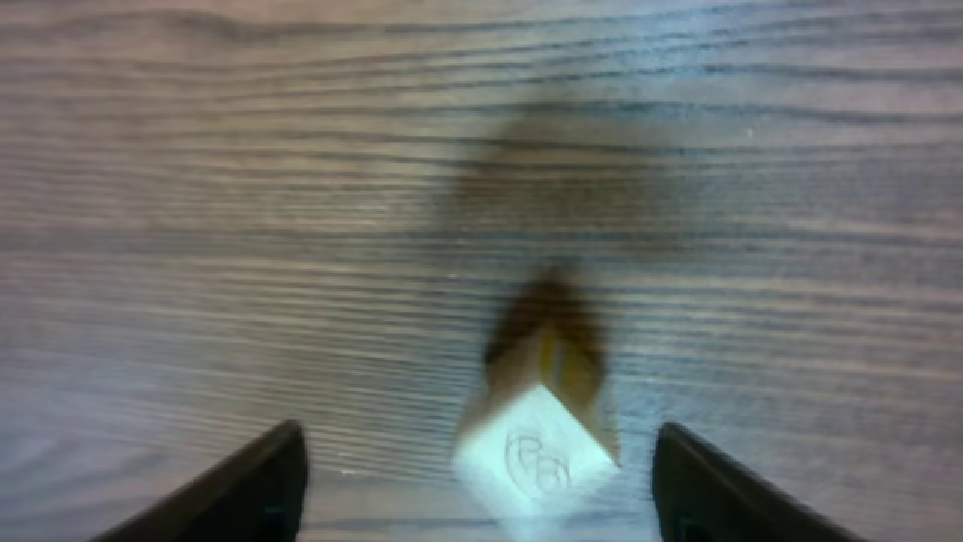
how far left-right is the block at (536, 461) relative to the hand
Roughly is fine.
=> Right: 14 millimetres.
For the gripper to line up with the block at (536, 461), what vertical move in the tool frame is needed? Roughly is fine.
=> Down: 18 millimetres.
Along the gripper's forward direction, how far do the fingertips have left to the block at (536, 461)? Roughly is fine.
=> 14 millimetres.
